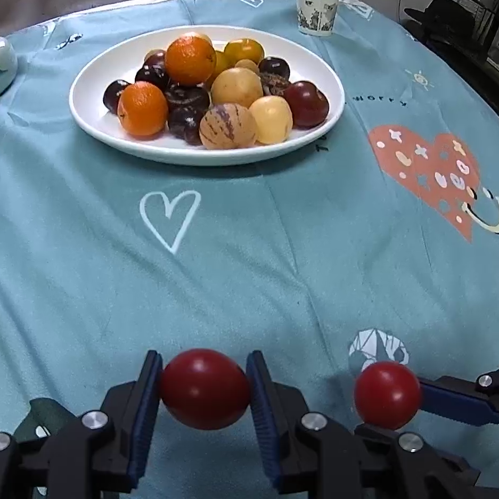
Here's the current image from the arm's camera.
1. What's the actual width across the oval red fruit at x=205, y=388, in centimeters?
2.9 cm.
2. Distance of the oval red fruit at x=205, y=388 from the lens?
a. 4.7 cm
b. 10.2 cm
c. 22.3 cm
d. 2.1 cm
b
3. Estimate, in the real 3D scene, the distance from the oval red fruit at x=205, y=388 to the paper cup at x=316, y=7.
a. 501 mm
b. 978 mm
a
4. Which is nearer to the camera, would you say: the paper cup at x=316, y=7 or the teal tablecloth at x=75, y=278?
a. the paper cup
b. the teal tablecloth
b
